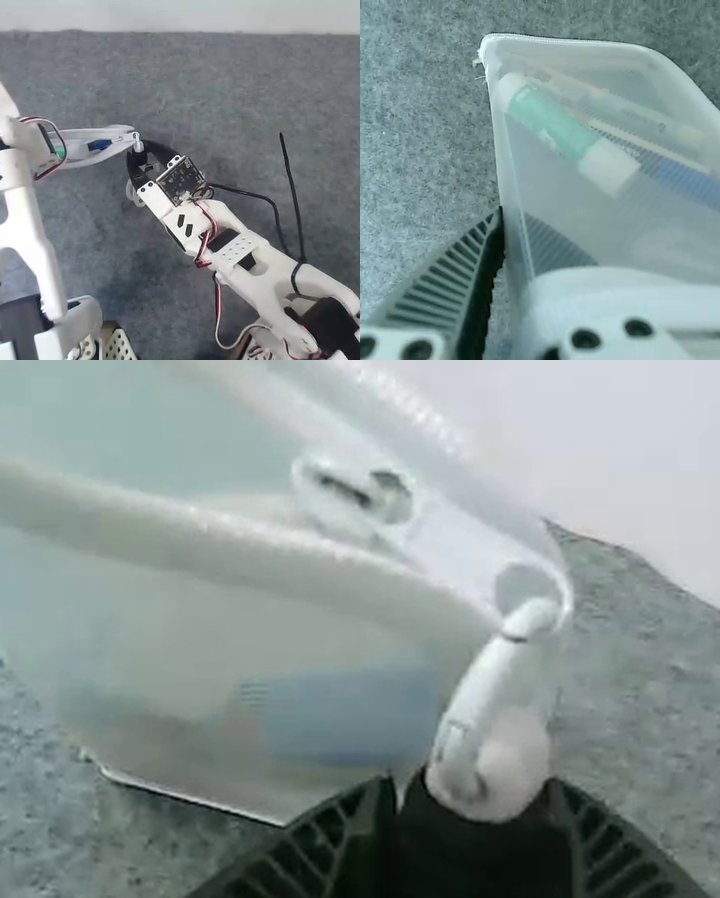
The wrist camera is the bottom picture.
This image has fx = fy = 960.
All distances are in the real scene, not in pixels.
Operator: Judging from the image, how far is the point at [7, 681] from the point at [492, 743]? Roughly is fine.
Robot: Roughly 27 cm
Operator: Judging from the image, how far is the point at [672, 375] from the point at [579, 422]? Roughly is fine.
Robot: Roughly 6 cm
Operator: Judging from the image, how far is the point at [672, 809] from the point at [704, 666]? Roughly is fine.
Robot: Roughly 9 cm
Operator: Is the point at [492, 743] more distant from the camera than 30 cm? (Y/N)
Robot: N
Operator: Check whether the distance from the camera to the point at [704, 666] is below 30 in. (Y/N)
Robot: Y
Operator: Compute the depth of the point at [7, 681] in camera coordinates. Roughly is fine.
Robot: Roughly 35 cm
